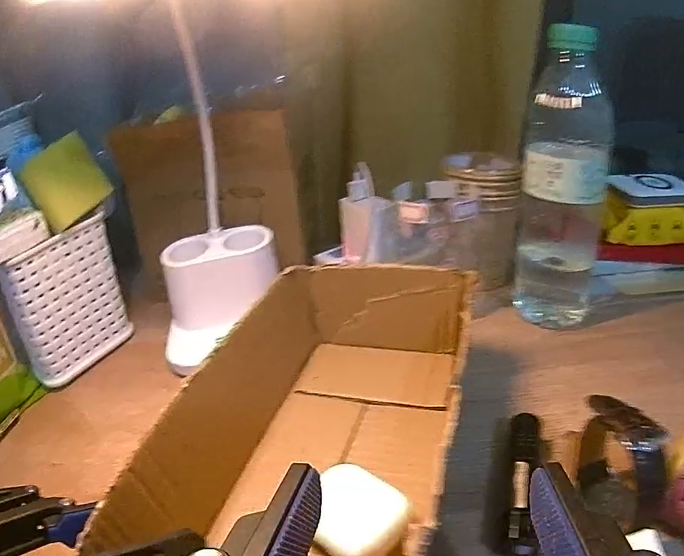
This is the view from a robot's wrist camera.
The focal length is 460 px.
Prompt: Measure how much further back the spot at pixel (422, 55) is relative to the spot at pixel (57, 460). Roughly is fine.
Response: Approx. 151 millimeters.

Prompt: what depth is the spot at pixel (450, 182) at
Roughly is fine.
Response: Approx. 354 millimeters.

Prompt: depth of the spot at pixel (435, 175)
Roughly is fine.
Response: Approx. 471 millimeters.

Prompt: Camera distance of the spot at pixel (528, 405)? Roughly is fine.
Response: Approx. 269 millimeters.

